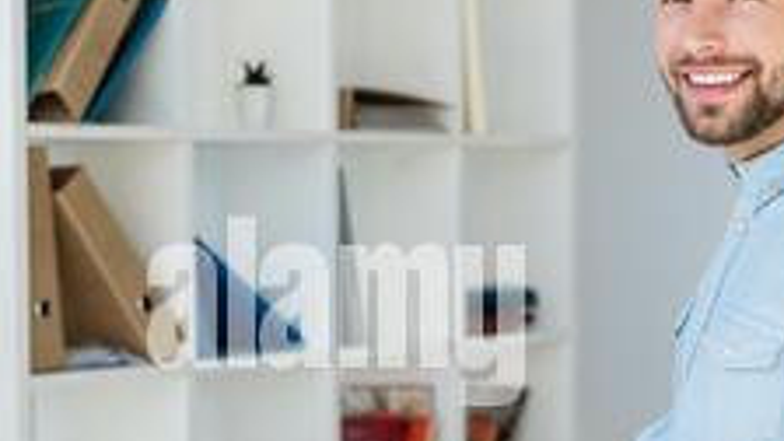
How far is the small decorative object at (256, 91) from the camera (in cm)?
359.0
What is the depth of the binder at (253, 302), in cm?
352.3
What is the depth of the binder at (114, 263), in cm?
329.5
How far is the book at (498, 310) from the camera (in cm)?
412.1
